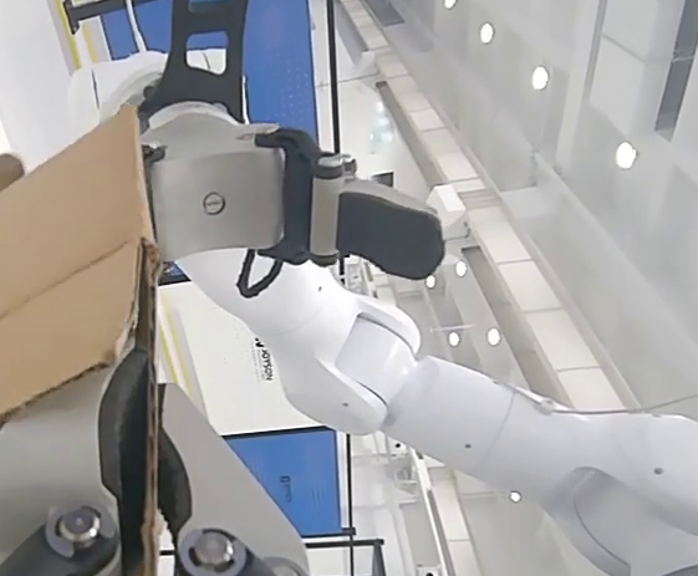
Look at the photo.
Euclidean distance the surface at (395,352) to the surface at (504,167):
6.49 m
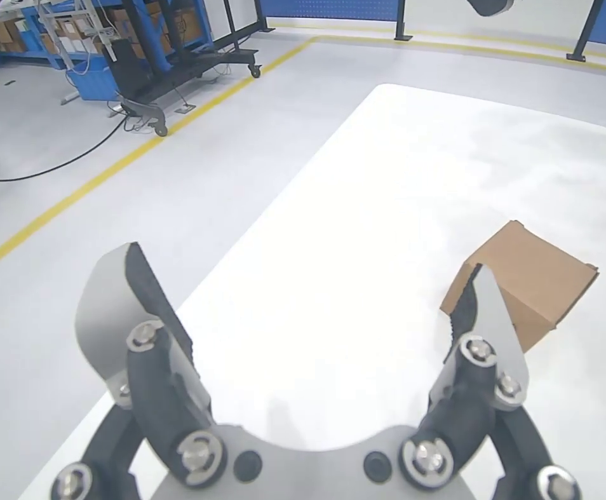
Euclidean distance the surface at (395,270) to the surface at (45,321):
1.31 m
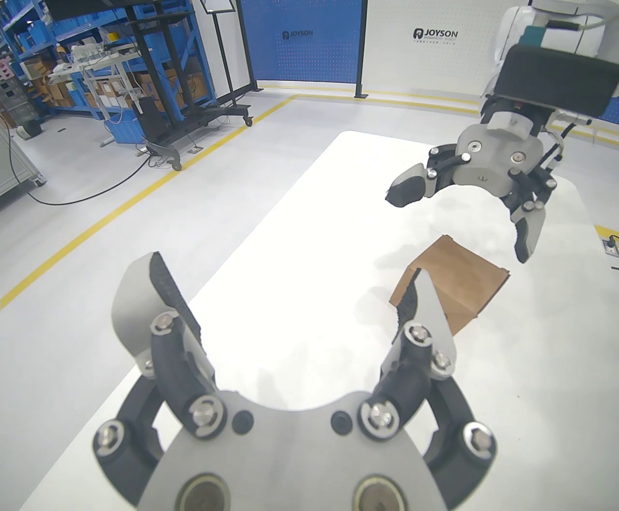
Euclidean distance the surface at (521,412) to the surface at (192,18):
3.50 m
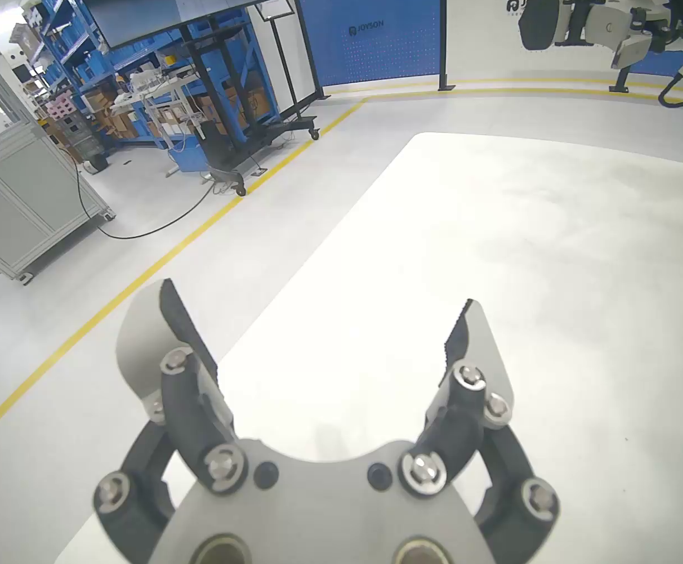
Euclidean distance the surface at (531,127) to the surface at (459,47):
1.21 m
